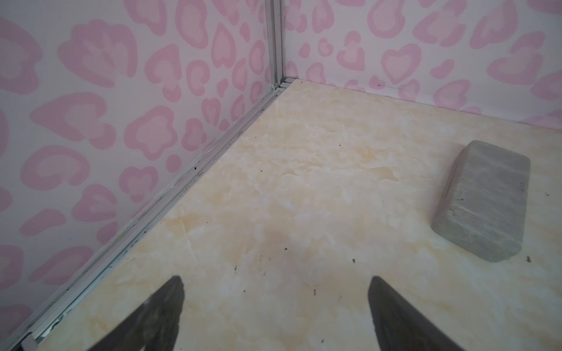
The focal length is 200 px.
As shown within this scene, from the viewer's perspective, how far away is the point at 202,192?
313 mm

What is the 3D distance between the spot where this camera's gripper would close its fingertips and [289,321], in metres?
0.141

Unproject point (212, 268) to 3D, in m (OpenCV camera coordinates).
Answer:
(-0.074, 0.107, 0.240)

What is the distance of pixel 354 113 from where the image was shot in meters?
0.413

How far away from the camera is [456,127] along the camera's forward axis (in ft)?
1.181

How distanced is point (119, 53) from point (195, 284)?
0.294 m

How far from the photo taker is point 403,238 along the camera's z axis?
24.4cm

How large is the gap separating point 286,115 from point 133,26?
278 mm

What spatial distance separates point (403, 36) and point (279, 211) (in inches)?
16.20

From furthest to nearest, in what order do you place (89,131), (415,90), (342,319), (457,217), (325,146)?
1. (415,90)
2. (325,146)
3. (89,131)
4. (457,217)
5. (342,319)

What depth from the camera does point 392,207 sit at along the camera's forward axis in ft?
0.889

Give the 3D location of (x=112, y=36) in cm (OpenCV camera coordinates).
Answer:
(-20.4, -16.4, 25.0)

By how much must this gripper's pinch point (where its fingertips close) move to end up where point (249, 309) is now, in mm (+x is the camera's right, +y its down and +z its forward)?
(-25, 84, 117)

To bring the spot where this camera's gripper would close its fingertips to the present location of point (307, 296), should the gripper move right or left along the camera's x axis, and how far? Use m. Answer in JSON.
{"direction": "right", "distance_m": 0.038}

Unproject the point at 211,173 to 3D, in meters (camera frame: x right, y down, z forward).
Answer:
(-0.106, -0.003, 0.337)

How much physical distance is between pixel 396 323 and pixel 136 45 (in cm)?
38.0

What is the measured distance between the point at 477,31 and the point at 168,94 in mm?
539

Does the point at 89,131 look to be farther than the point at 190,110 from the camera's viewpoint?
No

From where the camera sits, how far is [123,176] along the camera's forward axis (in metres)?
0.312

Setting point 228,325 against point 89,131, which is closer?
point 228,325

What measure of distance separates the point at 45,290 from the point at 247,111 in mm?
470

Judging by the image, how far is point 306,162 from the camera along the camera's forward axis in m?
0.336

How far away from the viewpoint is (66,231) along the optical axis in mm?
270

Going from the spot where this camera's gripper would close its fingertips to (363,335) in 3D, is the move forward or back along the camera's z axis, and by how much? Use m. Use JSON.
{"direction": "forward", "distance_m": 0.096}

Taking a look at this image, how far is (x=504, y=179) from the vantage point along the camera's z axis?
244 mm

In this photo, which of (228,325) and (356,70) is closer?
(228,325)

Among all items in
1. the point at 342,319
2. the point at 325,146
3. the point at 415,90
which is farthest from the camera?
the point at 415,90
